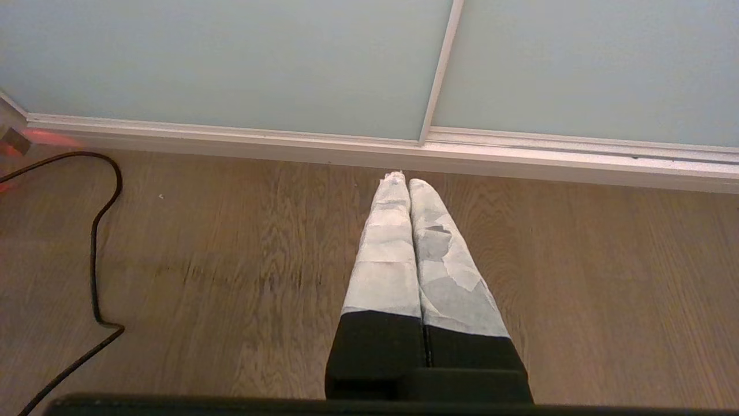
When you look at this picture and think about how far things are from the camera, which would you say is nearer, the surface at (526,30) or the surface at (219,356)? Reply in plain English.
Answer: The surface at (526,30) is in front.
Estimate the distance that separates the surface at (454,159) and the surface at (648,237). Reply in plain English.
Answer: That's roughly 46.7 cm.
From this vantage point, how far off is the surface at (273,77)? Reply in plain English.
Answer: Looks like 63.7 cm.
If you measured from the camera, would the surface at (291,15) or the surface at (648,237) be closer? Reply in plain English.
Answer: Going with the surface at (291,15).
